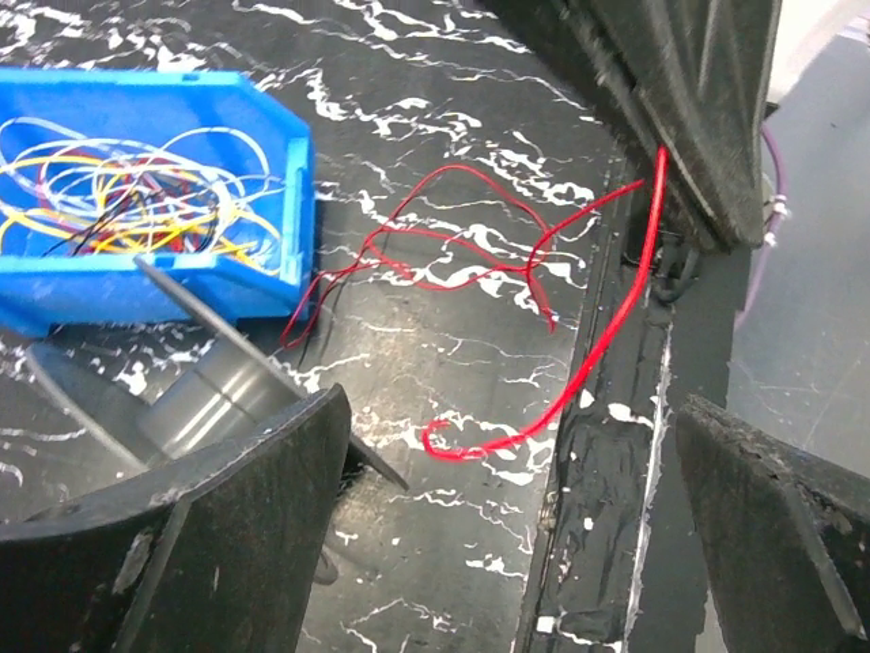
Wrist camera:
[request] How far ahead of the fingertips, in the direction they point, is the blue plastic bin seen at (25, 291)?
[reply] 17.9 cm
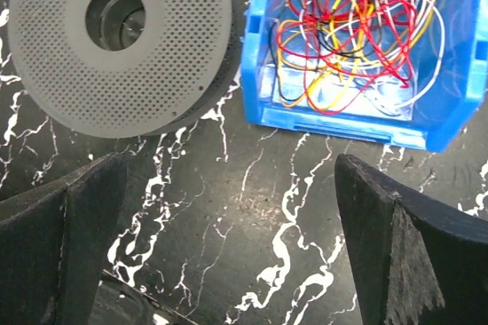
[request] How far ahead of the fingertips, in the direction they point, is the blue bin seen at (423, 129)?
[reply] 9.6 cm
